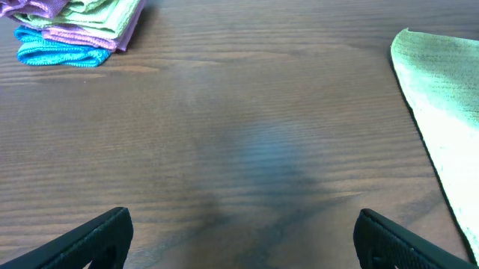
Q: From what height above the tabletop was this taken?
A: 192 millimeters
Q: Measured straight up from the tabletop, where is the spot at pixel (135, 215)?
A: 0 millimeters
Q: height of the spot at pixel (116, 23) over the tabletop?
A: 42 millimeters
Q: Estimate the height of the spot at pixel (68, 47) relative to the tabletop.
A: 26 millimeters
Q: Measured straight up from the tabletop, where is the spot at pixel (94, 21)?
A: 50 millimeters
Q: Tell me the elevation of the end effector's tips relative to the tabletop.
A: 94 millimeters
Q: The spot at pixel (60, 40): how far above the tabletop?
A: 35 millimeters
